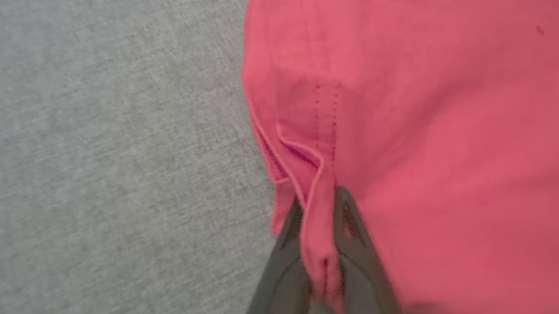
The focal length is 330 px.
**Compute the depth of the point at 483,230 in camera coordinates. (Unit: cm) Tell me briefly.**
The point at 483,230 sits 8.8 centimeters from the camera.

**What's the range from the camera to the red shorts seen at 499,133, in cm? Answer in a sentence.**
Seen from the camera, the red shorts seen at 499,133 lie at a depth of 9.9 centimeters.

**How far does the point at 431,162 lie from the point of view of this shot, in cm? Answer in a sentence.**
The estimated depth of the point at 431,162 from the camera is 9.8 centimeters.

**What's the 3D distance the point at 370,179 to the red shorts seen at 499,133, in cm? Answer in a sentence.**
A straight line from the point at 370,179 to the red shorts seen at 499,133 would be 4.6 centimeters long.

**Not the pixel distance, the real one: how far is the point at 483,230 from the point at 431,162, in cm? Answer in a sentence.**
The point at 483,230 and the point at 431,162 are 2.5 centimeters apart.

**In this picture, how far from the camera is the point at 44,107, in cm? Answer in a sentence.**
Looking through the camera, the point at 44,107 is about 11.9 centimeters away.

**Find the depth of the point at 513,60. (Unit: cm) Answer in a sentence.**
Seen from the camera, the point at 513,60 lies at a depth of 10.9 centimeters.

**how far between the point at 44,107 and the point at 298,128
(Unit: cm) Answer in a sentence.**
The direct distance between the point at 44,107 and the point at 298,128 works out to 8.6 centimeters.

